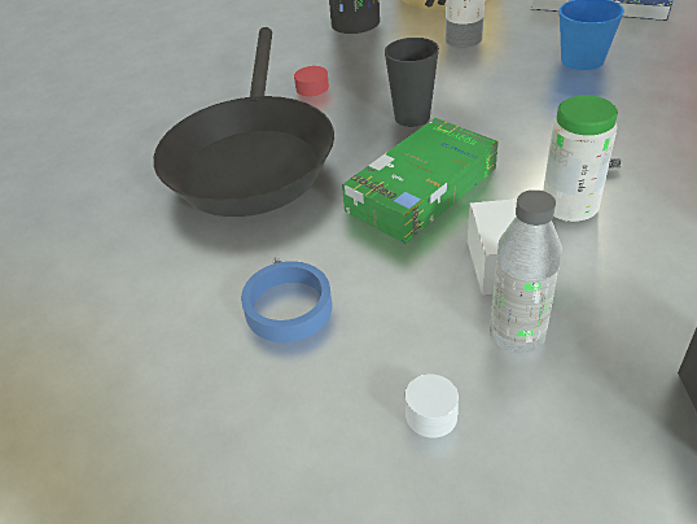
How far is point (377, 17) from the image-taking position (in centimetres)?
117.7

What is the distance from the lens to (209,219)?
2.717ft

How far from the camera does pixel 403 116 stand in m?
0.932

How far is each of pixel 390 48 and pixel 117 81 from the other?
1.656 ft

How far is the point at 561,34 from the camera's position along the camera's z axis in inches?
39.41

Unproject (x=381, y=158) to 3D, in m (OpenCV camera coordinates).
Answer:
(0.040, -0.126, 0.820)

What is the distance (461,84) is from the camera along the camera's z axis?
3.325ft

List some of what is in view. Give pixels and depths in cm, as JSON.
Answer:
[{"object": "pan", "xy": [245, 149], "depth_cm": 92.8}, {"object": "cylinder", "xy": [311, 81], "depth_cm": 101.2}]

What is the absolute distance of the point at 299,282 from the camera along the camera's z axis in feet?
2.413

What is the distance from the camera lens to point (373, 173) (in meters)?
0.800

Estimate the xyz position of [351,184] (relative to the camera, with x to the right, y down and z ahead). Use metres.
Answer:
(0.003, -0.091, 0.787)

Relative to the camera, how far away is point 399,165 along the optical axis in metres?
0.808
